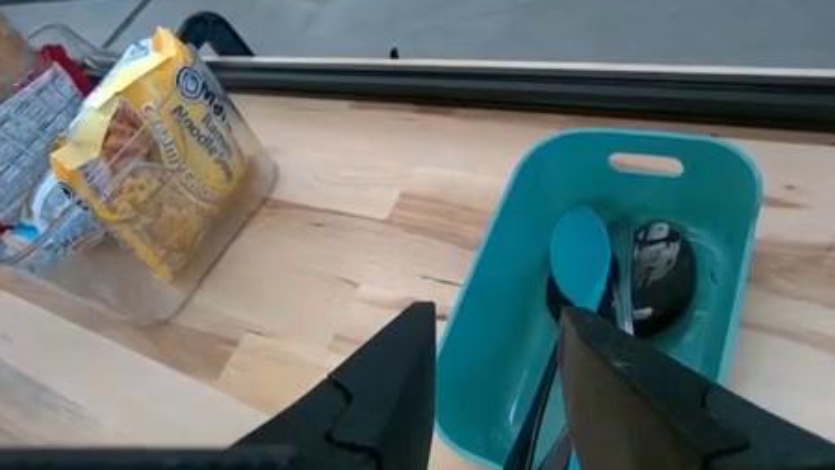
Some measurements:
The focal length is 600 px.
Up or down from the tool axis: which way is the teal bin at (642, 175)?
Down

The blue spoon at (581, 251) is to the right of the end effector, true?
Yes

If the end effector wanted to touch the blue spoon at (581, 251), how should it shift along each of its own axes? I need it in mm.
Right: 55 mm, down: 56 mm and forward: 171 mm

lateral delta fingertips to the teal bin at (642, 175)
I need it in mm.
Right: 82 mm

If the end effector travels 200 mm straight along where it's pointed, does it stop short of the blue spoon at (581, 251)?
No

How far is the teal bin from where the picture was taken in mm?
About 284 mm

